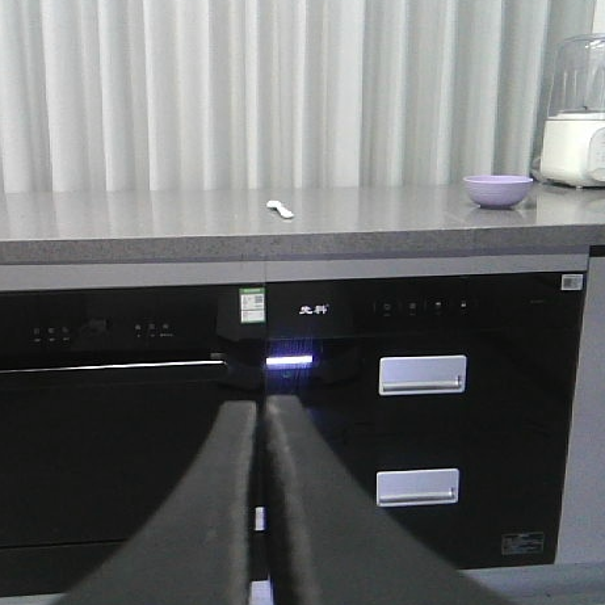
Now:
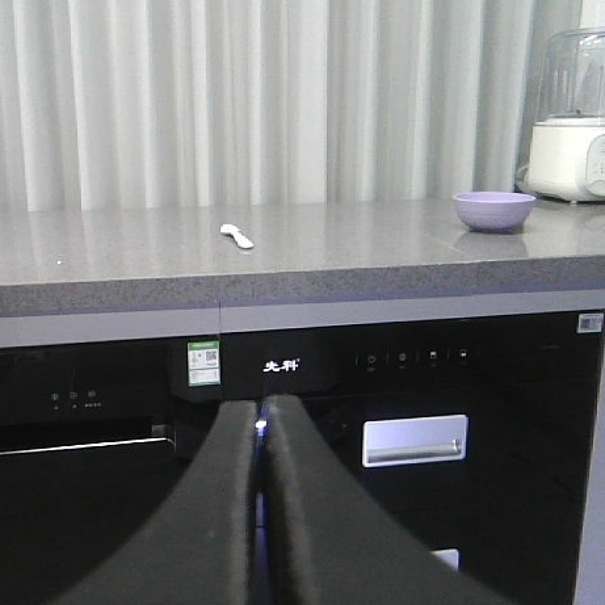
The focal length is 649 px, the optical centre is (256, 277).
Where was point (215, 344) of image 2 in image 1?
[262, 290]
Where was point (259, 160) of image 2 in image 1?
[301, 150]
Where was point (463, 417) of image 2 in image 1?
[463, 358]
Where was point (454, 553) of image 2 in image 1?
[455, 471]
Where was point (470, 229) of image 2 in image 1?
[478, 206]
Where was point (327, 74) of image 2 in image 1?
[362, 75]
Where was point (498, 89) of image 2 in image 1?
[515, 88]
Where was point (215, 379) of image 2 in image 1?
[261, 319]
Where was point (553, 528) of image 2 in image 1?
[541, 456]
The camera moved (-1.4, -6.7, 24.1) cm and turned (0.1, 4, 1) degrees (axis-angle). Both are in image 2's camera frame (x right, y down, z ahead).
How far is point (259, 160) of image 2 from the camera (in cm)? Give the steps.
In image 1: (301, 150)
Lens distortion: small
Without the rotation = (301, 150) rotated by (-0.1, -4, -1) degrees = (253, 151)
Shift in y = 151 − 160 = -9 px, too small to triangulate
Depth by eye ≈ 147.9 cm
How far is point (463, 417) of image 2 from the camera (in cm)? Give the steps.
In image 1: (463, 358)
Lens distortion: small
Without the rotation = (463, 358) rotated by (-0.1, -4, -1) degrees = (415, 354)
Shift in y = 354 − 417 = -63 px
Pixels from centre = 354 − 277 = 77 px
Depth = (focal length × move down − pixels from centre × move ahead) / shift = (649 × (-6.7) − 77 × 24.1) / (-63) = (-4348.3 − 1855.7) / (-63) = -6204 / (-63) = 98.5 cm
